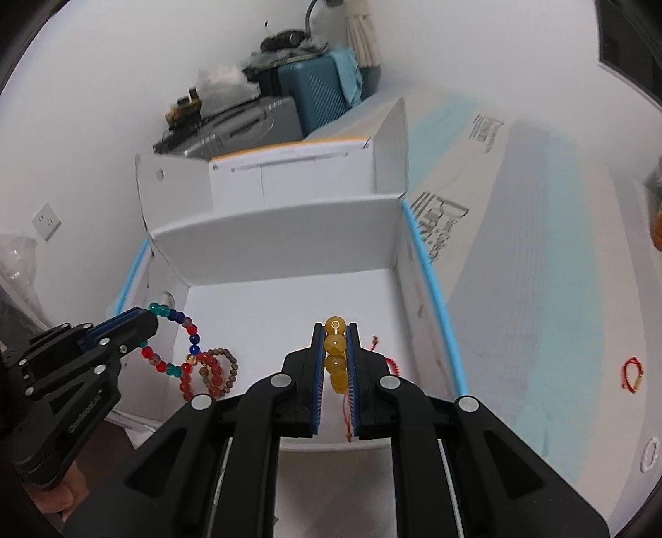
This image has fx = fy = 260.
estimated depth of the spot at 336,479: 8 inches
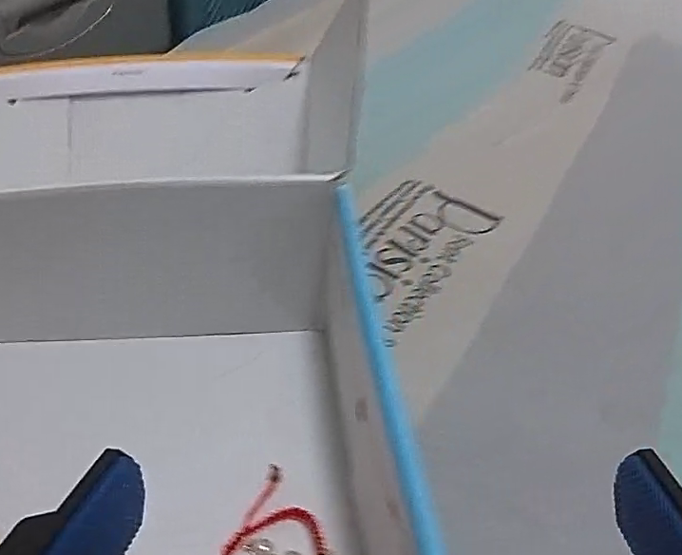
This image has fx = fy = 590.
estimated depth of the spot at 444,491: 12 inches
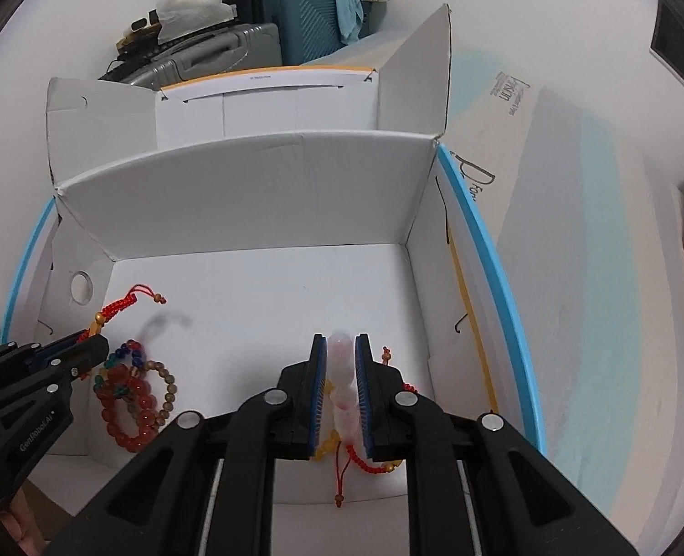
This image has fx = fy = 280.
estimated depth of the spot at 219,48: 17 inches
